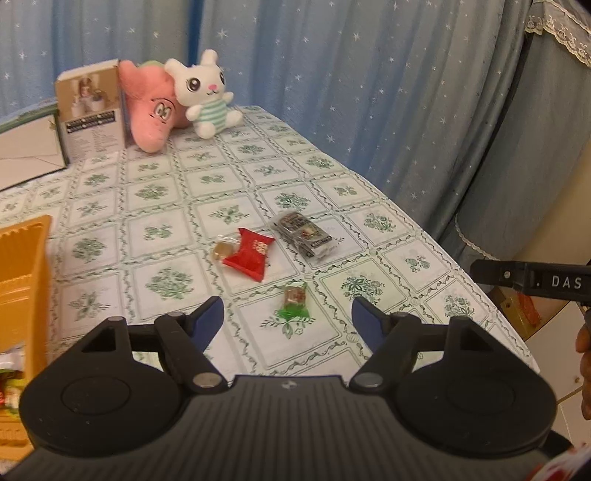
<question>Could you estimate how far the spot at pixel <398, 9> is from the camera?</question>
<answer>62.2 cm</answer>
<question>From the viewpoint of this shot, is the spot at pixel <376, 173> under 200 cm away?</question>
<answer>Yes</answer>
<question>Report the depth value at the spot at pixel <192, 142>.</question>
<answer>52.9 cm</answer>
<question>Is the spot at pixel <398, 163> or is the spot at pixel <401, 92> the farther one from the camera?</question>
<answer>The spot at pixel <398, 163></answer>
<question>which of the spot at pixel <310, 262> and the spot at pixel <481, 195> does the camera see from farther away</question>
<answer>The spot at pixel <481, 195></answer>
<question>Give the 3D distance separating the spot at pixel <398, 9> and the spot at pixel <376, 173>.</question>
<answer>70.9 cm</answer>
